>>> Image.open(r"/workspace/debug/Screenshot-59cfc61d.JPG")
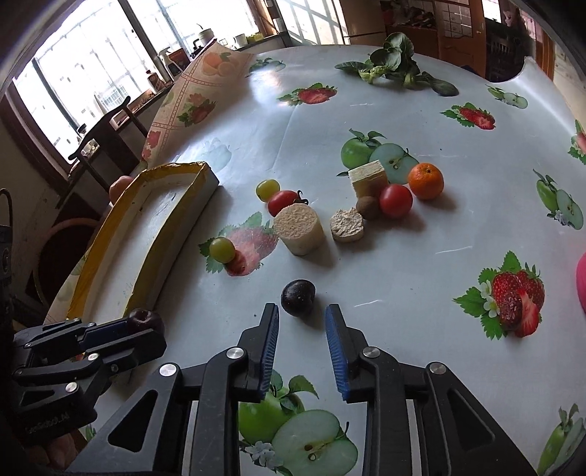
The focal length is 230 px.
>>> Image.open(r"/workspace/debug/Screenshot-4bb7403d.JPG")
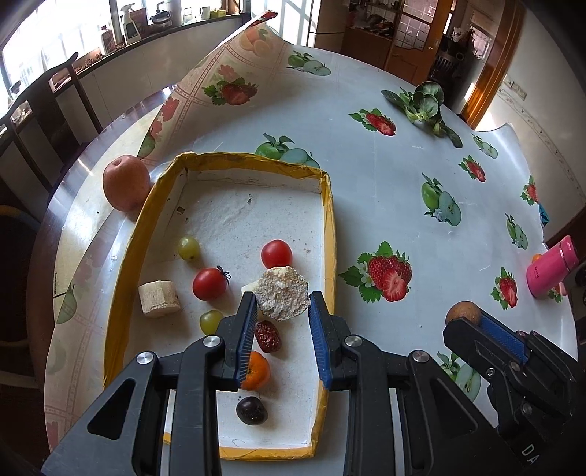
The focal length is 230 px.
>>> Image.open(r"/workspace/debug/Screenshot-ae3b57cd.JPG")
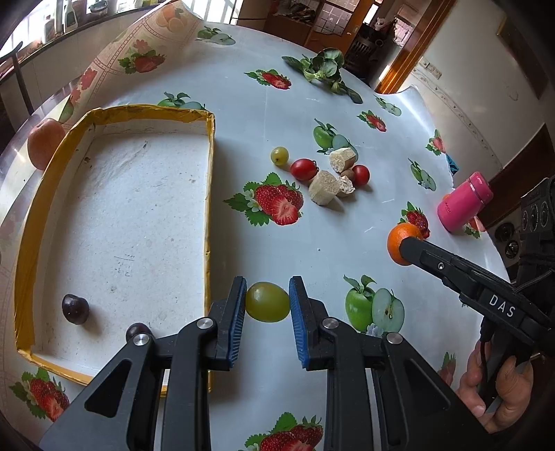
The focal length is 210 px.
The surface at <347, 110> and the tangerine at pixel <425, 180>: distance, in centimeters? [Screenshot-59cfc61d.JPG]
Approximately 16.9 centimetres.

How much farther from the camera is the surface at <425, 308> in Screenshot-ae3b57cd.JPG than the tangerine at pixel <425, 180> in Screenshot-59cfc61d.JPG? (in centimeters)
5.2 centimetres.

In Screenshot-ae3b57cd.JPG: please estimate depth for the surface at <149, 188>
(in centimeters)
Approximately 20.8 centimetres.

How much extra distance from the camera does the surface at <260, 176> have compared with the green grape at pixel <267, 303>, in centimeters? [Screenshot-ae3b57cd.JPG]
Approximately 14.6 centimetres.

